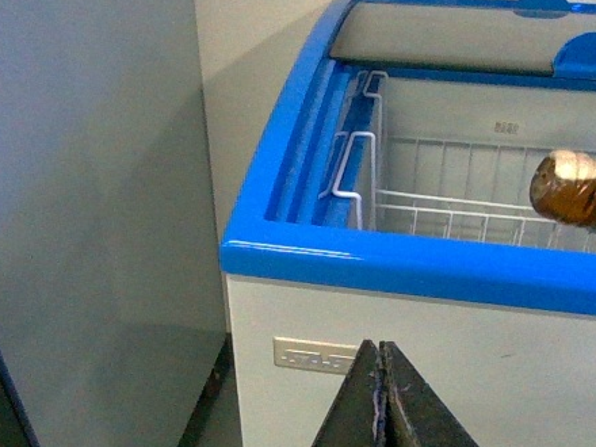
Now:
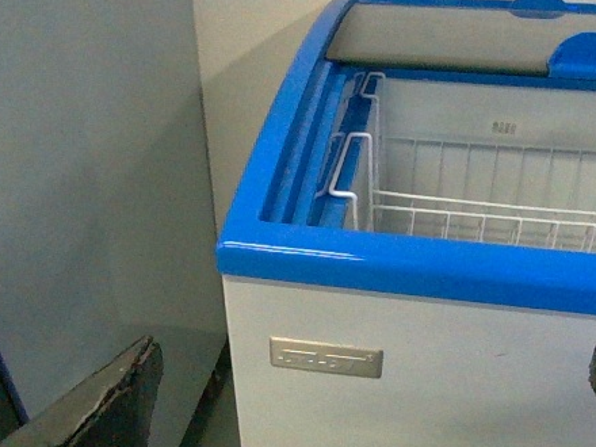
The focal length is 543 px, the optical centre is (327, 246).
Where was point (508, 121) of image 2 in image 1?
[510, 121]
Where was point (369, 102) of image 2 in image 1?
[371, 101]
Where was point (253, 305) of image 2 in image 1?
[258, 305]
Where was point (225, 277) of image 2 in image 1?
[229, 276]
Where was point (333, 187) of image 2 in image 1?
[337, 187]
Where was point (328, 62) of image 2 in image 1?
[331, 61]
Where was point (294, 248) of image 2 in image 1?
[298, 248]
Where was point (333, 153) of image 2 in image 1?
[337, 153]
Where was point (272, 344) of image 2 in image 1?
[276, 344]
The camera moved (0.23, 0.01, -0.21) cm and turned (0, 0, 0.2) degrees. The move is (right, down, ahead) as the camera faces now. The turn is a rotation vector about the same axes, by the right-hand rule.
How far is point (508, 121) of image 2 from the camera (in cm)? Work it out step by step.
Match in image 1: (510, 121)
Lens distortion: small
Without the rotation = (510, 121) rotated by (0, 0, -0.2) degrees = (510, 120)
Shift in x = 510 - 508 = 2 px, too small to triangulate
Depth by eye ~ 76.5 cm
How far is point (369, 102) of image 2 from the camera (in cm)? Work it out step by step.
Match in image 1: (371, 101)
Lens distortion: small
Without the rotation = (371, 101) rotated by (0, 0, -0.2) degrees = (370, 101)
Shift in x = 370 - 369 = 1 px, too small to triangulate
Depth by eye ~ 60.2 cm
